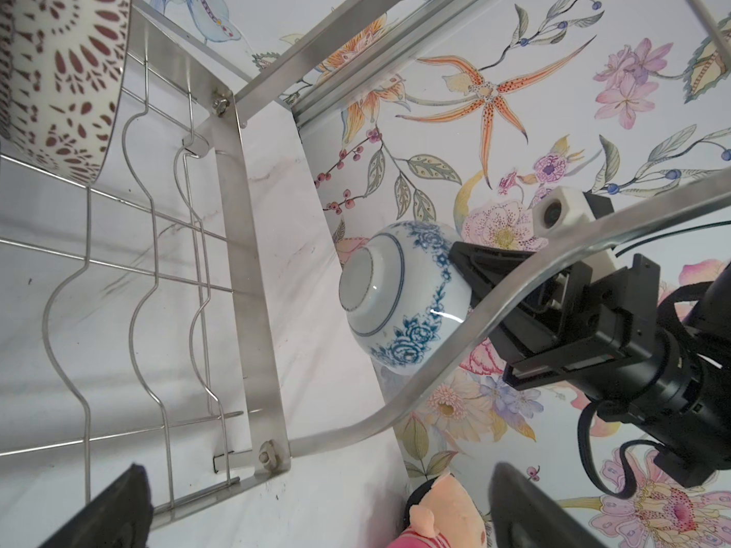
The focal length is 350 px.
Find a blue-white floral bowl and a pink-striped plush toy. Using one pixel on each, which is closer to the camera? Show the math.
Blue-white floral bowl: at (405, 292), depth ≈ 23.4 cm
Pink-striped plush toy: at (436, 545), depth ≈ 35.7 cm
Comparison: 23.4 < 35.7
Answer: blue-white floral bowl
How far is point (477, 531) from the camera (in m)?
0.398
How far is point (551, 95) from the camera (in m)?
0.473
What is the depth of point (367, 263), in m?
0.257
